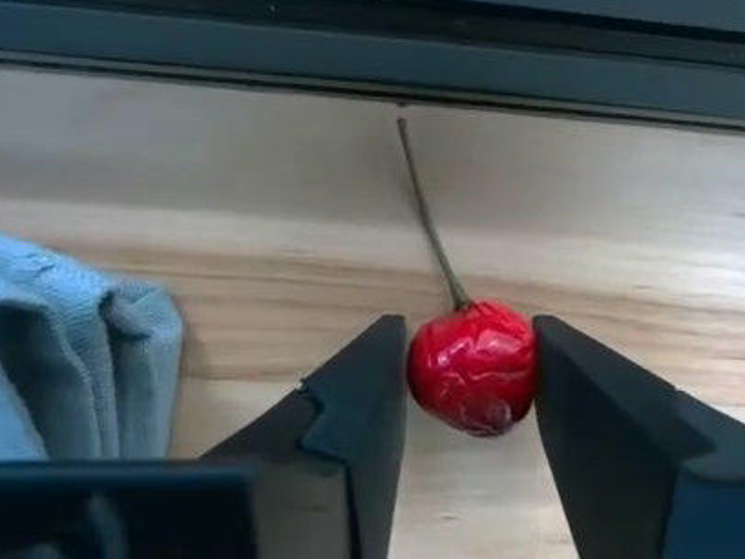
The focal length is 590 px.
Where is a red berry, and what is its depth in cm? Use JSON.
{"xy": [473, 348], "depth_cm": 9.6}
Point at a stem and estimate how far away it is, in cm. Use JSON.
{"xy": [461, 300], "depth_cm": 11.0}
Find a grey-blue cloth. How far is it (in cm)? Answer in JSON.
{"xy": [2, 349], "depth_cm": 7.2}
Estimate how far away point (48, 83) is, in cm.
10.2
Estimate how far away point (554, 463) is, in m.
0.092
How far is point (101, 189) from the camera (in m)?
0.104
